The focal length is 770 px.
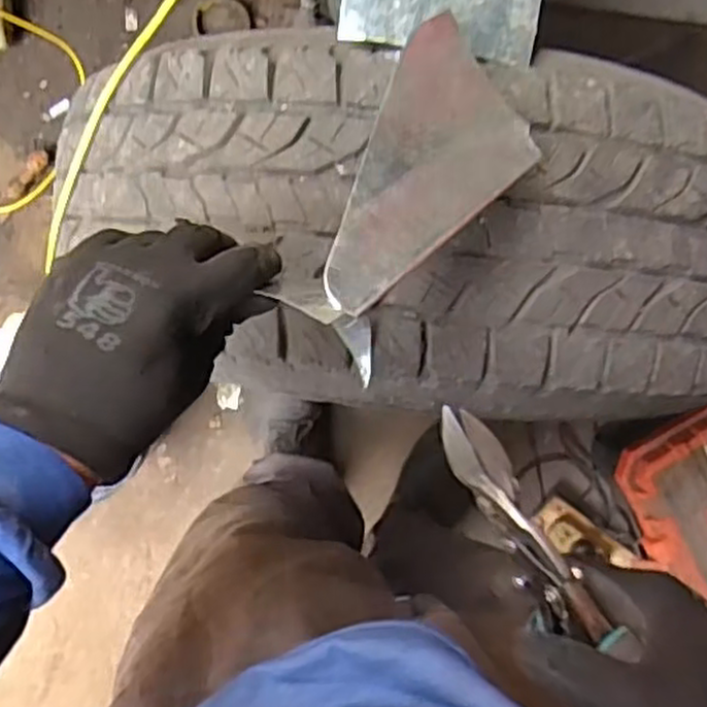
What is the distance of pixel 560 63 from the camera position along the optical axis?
1.731 feet

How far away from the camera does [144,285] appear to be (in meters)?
0.351

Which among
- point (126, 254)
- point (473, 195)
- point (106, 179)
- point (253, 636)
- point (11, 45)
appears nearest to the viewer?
point (126, 254)

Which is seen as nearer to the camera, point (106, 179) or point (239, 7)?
point (106, 179)

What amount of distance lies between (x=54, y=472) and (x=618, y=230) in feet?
1.270

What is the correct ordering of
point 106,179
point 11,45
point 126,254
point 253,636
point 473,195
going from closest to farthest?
point 126,254 < point 473,195 < point 253,636 < point 106,179 < point 11,45

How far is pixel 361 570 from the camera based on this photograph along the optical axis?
0.586 meters

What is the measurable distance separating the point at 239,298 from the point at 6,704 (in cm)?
120.3

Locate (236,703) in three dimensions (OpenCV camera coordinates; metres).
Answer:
(-0.064, 0.192, 0.430)

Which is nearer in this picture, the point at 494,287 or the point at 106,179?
the point at 494,287

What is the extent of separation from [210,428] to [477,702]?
35.76 inches

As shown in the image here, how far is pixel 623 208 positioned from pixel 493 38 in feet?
0.471

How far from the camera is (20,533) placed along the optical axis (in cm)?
31.2

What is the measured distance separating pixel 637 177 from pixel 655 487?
0.674 m

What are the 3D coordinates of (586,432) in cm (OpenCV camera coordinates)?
(38.0, 12.8, 125.6)

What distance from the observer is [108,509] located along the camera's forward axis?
1.255m

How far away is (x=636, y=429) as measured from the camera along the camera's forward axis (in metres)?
1.206

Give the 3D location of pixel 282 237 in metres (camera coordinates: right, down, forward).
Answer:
(-0.048, -0.079, 0.525)

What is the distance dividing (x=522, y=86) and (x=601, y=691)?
0.362m

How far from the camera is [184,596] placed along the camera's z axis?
59.0cm

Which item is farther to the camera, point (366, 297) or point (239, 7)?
point (239, 7)

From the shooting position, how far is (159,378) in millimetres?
358

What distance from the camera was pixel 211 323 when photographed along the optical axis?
37.6 cm
